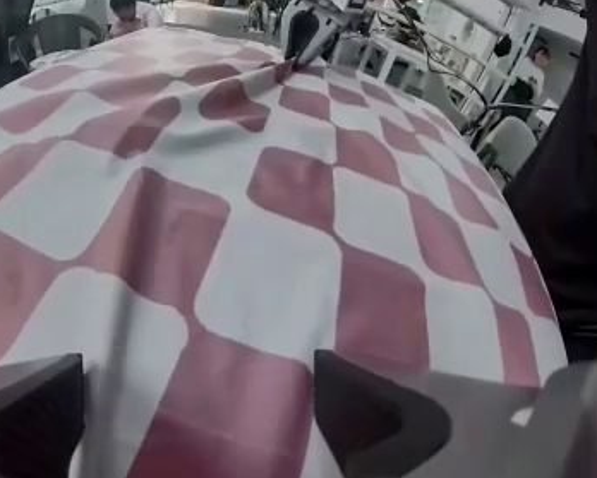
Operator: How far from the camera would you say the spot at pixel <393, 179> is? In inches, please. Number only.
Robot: 10.5
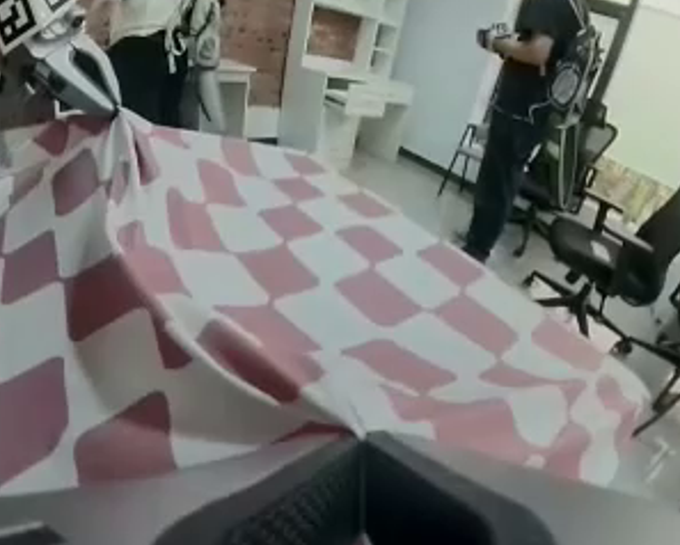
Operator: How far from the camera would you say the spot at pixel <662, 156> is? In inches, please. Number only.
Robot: 76.8
